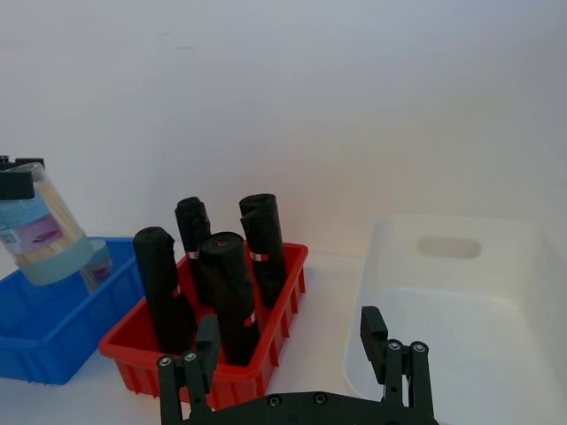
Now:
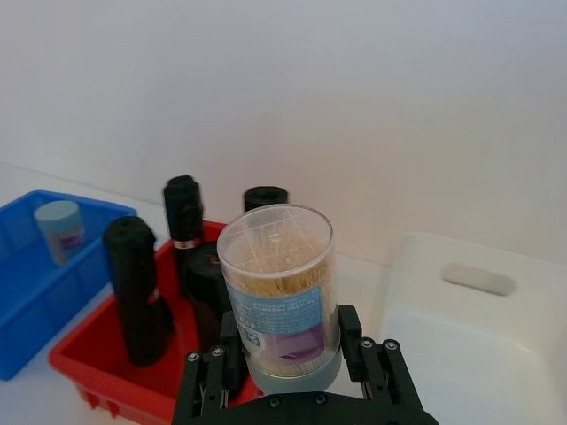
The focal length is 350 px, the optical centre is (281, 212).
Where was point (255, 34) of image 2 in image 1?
[234, 82]
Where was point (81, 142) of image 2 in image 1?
[100, 195]
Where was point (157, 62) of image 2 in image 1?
[159, 117]
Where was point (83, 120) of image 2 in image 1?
[102, 176]
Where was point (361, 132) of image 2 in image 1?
[331, 144]
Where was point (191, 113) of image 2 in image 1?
[191, 154]
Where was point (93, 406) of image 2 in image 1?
[137, 393]
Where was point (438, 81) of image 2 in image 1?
[382, 93]
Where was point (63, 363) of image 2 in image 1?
[111, 350]
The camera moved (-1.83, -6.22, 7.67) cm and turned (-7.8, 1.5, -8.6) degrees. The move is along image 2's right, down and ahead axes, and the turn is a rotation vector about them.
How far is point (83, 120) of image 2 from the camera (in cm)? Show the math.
Match in image 1: (102, 176)
Lens distortion: small
With the camera's turn undone = (102, 176) rotated by (7.8, -1.5, 8.6) degrees = (96, 98)
Shift in y = 98 − 120 = -22 px
Pixels from centre = 98 − 212 = -114 px
Depth = (focal length × move down − pixels from centre × move ahead) ÷ shift = (350 × (-6.22) − (-114) × 7.67) ÷ (-22) = (-2177 − (-874.38)) ÷ (-22) = -1302.62 ÷ (-22) = 59.2 cm
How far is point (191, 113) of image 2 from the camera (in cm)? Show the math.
Match in image 1: (191, 154)
Lens distortion: small
With the camera's turn undone = (191, 154) rotated by (7.8, -1.5, 8.6) degrees = (192, 89)
Shift in y = 89 − 113 = -24 px
Pixels from centre = 89 − 212 = -123 px
Depth = (focal length × move down − pixels from centre × move ahead) ÷ shift = (350 × (-6.22) − (-123) × 7.67) ÷ (-24) = (-2177 − (-943.41)) ÷ (-24) = -1233.59 ÷ (-24) = 51.4 cm
